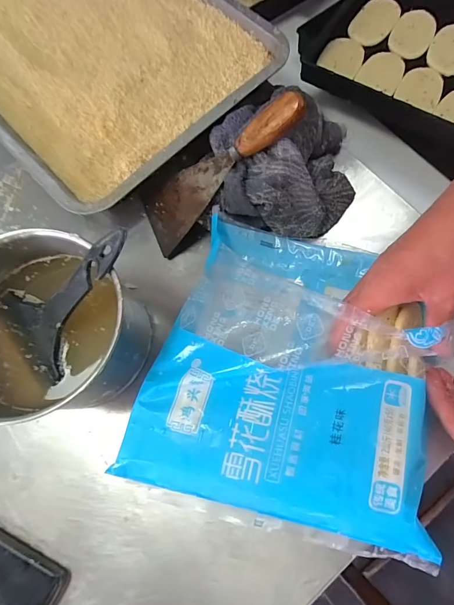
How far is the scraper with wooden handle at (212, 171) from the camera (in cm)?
38.4
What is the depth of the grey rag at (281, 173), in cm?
39.6
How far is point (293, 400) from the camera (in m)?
0.285
